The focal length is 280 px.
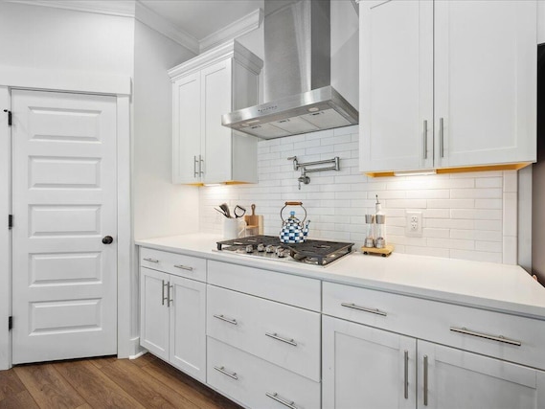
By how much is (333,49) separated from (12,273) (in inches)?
119

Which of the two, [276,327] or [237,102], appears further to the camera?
[237,102]

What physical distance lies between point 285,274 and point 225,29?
2456mm

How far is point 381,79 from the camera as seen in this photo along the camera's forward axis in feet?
4.96

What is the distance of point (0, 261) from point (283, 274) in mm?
2231

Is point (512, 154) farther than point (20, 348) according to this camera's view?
No

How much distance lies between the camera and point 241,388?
1.67m

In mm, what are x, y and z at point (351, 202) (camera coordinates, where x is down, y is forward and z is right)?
(-14, 2010, 571)

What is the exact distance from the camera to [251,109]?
73.3 inches

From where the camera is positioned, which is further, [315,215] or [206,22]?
[206,22]

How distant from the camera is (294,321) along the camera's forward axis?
1.46m

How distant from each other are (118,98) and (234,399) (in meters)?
2.42

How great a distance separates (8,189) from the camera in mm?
2122

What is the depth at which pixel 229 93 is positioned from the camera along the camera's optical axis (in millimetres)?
2225

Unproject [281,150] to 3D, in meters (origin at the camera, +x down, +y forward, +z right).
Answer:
(-0.46, 2.36, 0.07)

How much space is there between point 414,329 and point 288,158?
60.0 inches

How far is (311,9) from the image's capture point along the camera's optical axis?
1895 mm

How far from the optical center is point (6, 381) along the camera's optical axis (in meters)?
2.01

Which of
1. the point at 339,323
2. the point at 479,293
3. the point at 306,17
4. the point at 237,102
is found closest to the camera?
the point at 479,293

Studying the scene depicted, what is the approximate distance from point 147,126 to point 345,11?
6.12 ft

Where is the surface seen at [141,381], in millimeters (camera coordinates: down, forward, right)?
(1291, 2022, -955)

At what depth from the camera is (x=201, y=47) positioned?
2.93 metres

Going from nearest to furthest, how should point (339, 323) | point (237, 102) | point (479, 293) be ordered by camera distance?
1. point (479, 293)
2. point (339, 323)
3. point (237, 102)
